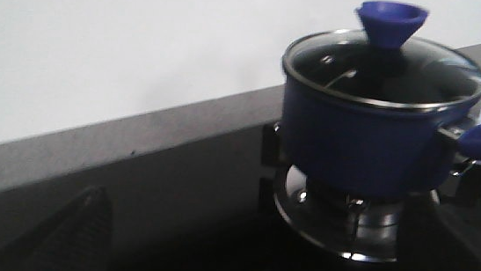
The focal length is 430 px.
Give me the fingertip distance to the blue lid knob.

0.264 metres

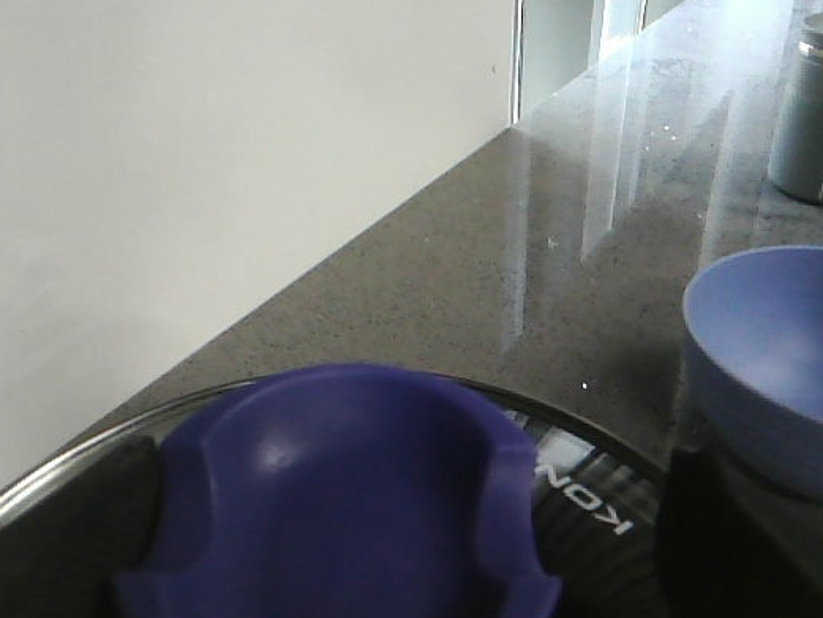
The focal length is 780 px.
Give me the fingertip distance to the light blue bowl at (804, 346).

0.353 metres

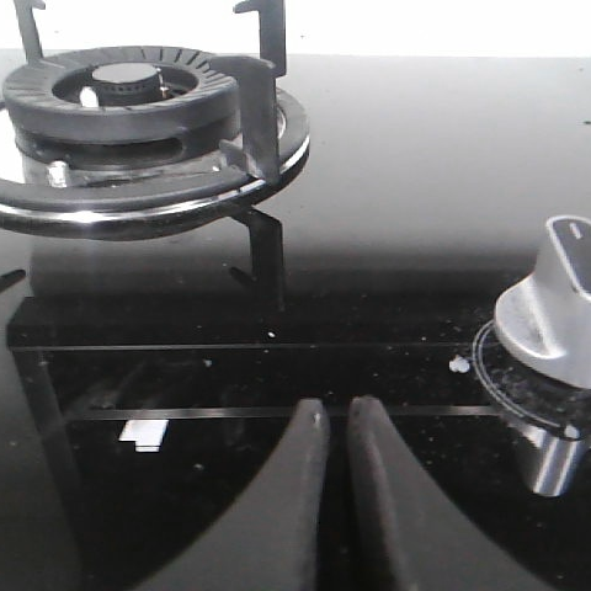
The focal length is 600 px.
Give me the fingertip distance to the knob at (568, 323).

0.075 metres

